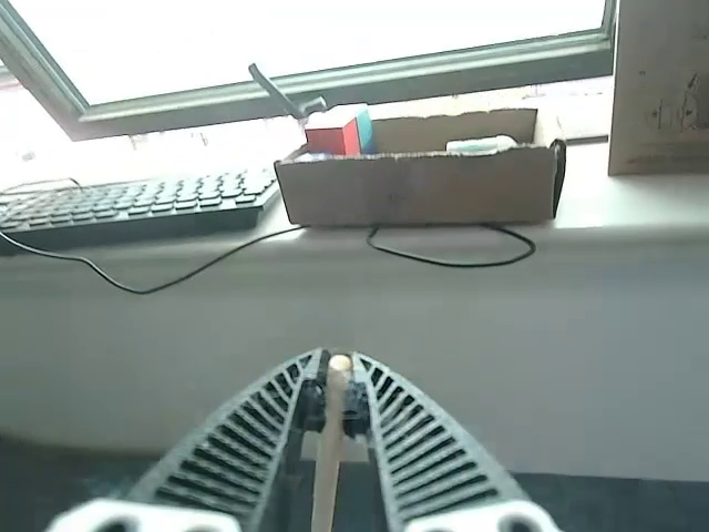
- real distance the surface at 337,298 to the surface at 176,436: 0.291 m
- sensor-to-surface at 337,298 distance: 0.433 m
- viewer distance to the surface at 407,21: 0.685 m
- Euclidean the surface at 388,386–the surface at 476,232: 0.252 m
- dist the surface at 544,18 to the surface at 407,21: 0.182 m
